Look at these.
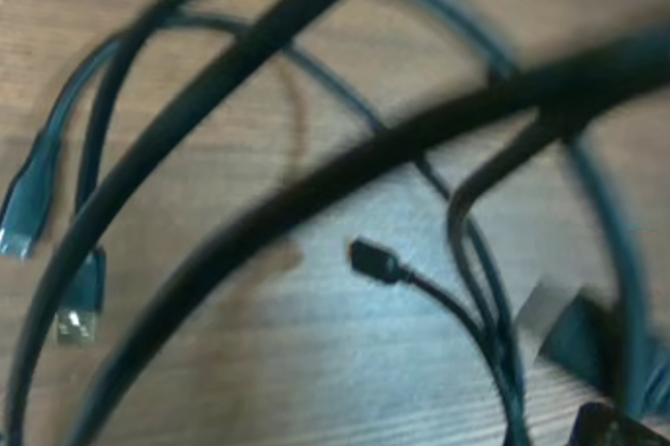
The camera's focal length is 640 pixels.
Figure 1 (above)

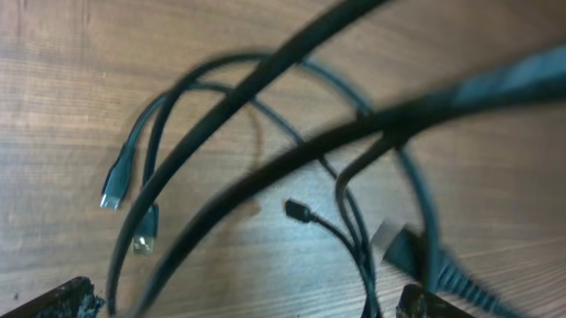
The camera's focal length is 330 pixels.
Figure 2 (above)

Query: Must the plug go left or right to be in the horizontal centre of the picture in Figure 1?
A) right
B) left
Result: A
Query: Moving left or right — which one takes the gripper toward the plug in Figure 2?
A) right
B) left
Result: B
